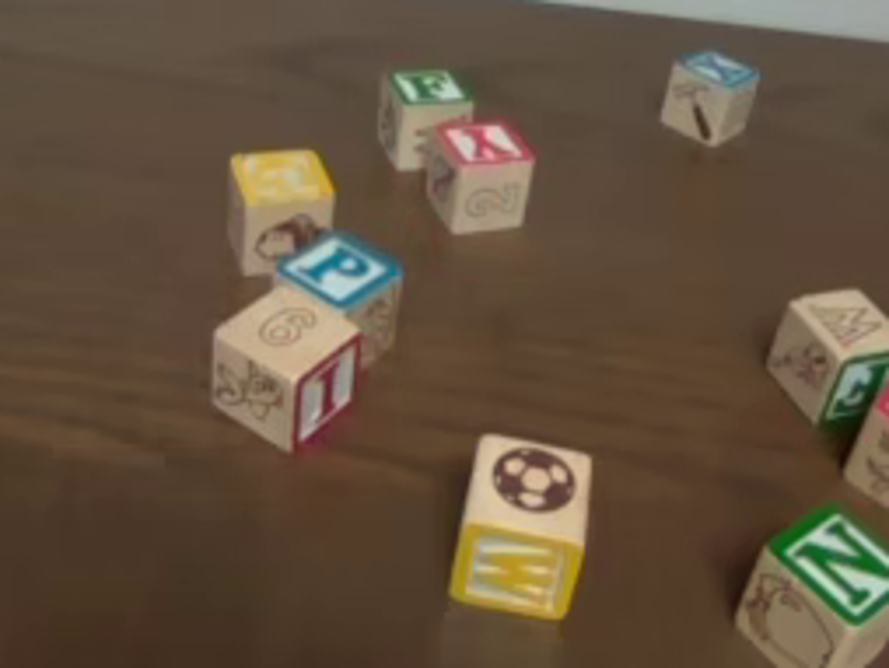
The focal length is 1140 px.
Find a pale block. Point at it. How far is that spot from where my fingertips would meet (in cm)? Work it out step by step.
Where the fingertips would meet: at (495, 581), depth ≈ 9.5 cm
Pale block: at (285, 347), depth ≈ 31.3 cm
Forward = object depth − fingertip depth = 31.3 − 9.5 = 21.8 cm
Right of the fingertips ≈ -6.0 cm
Down from the fingertips ≈ 1.3 cm
Total distance = √(forward² + right² + down²) = √(21.8² + (-6.0)² + 1.3²) = 22.6 cm
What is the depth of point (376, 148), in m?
0.466
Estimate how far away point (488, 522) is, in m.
0.272
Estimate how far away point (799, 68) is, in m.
0.601
